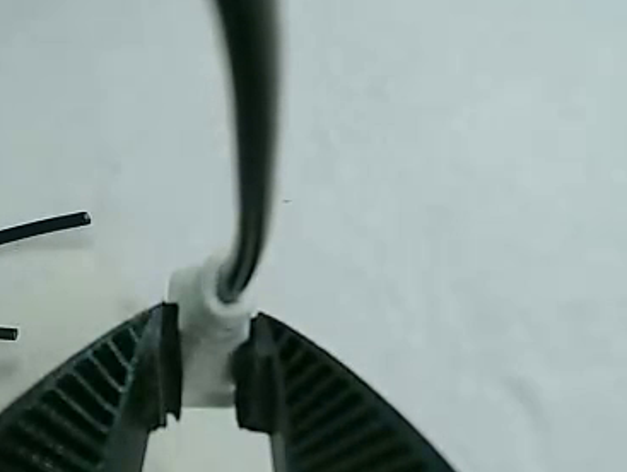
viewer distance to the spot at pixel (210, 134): 288 mm
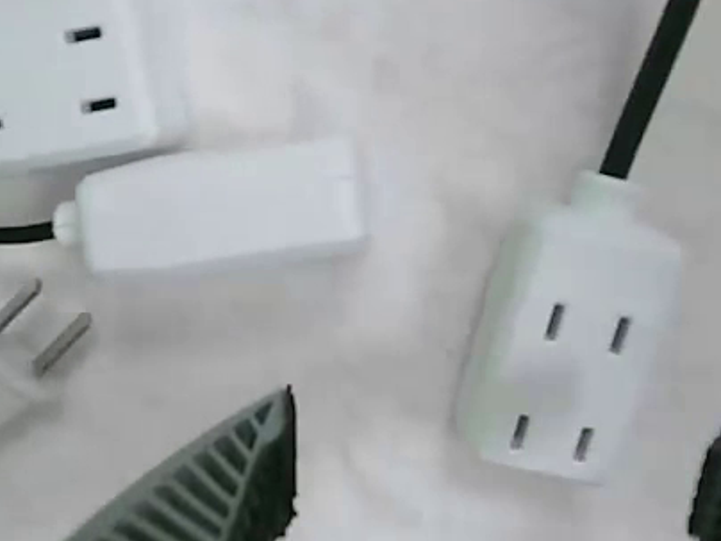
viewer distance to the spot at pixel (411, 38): 137 mm
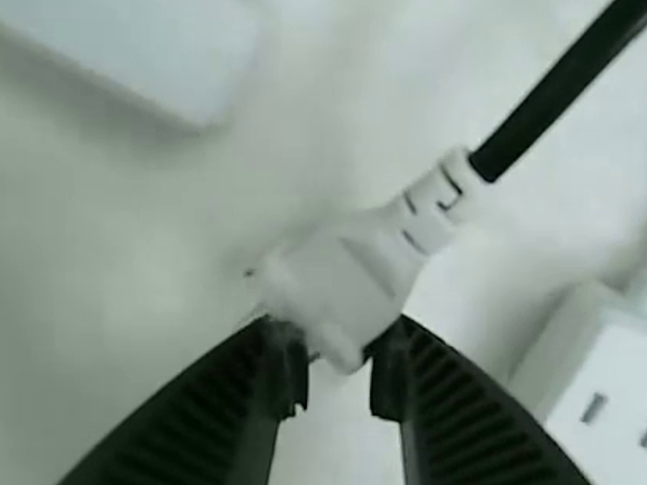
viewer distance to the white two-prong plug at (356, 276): 117 mm
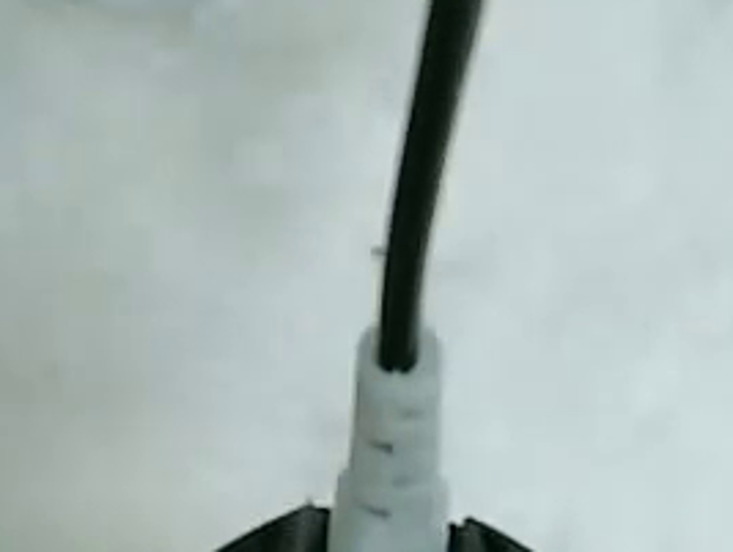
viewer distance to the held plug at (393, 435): 122 mm
